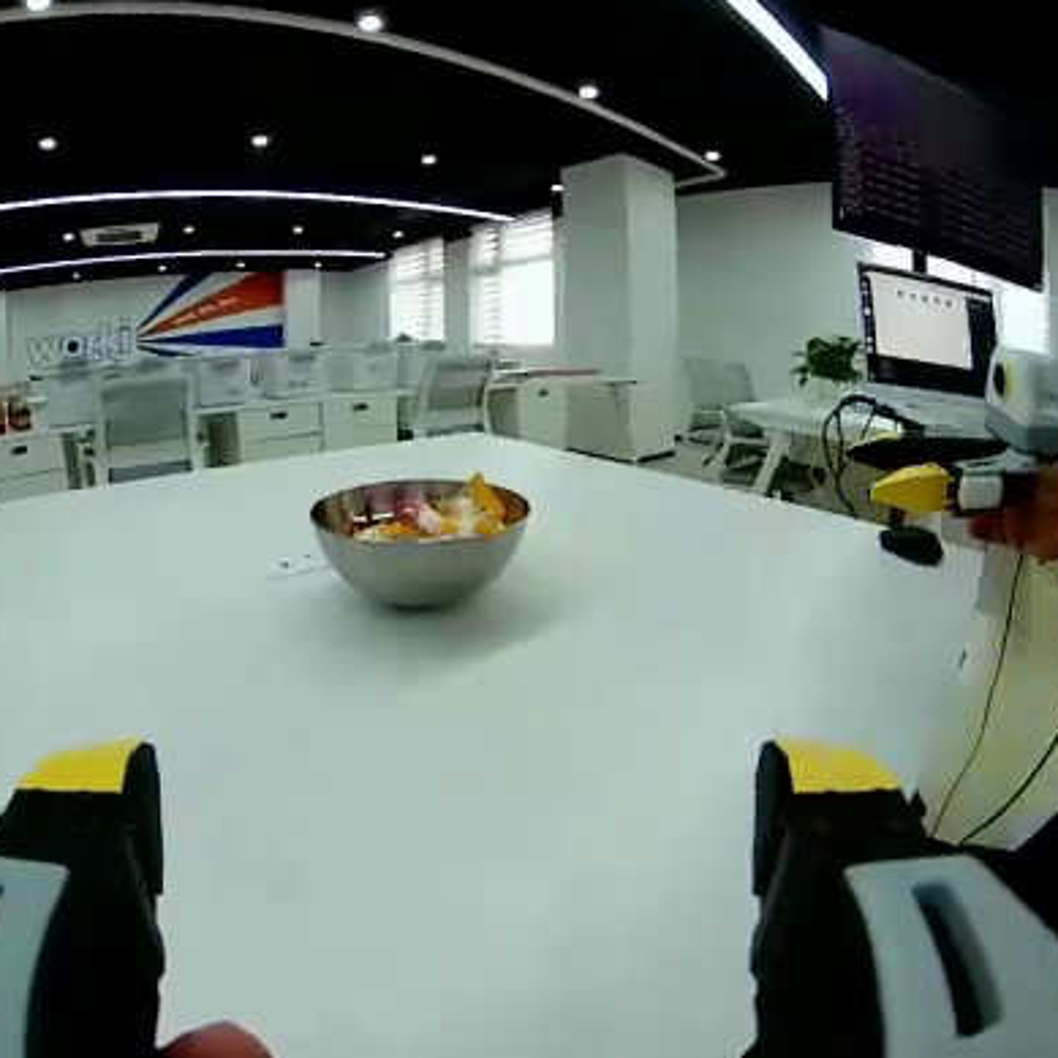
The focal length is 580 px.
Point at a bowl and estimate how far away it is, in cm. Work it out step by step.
Position in the image: (401, 575)
Edge pixels: (322, 543), (518, 543)
Apparent span = 518 - 322 = 196 px
Physical span ≈ 16.3 cm
Depth = focal length × physical span / apparent span = 580 × 16.3 / 196 = 48.2 cm
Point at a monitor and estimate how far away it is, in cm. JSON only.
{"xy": [926, 325], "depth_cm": 75.7}
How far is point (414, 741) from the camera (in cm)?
33.2
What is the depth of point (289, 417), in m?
2.509
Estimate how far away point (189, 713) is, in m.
0.343
